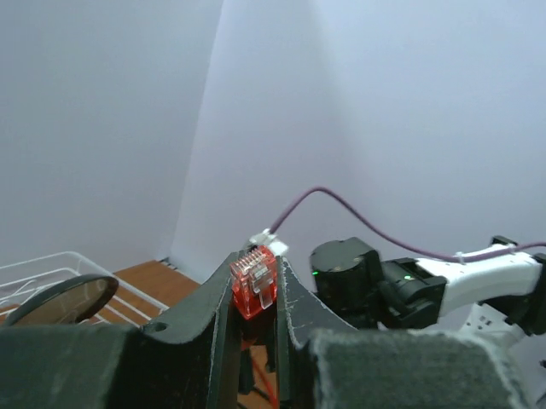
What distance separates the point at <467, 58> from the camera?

It's 686 millimetres away.

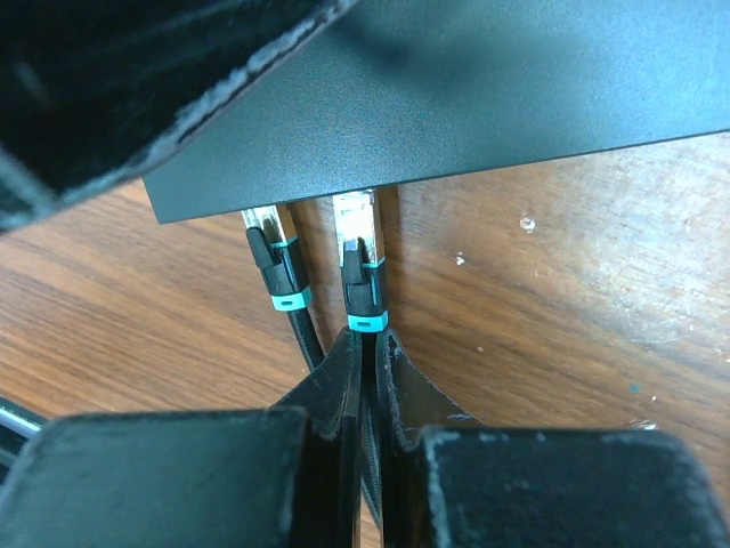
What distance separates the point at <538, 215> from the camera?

It's 124 millimetres away.

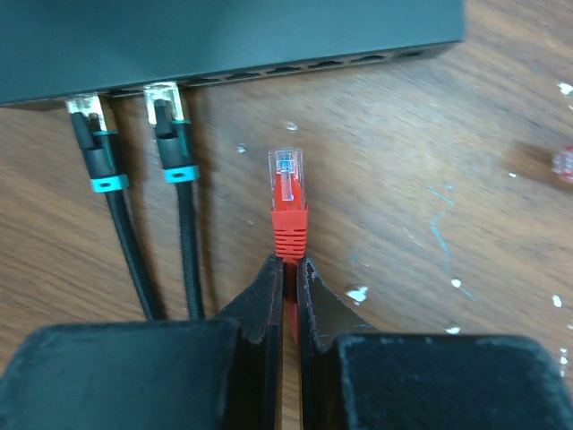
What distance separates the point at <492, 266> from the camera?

It's 149 millimetres away.

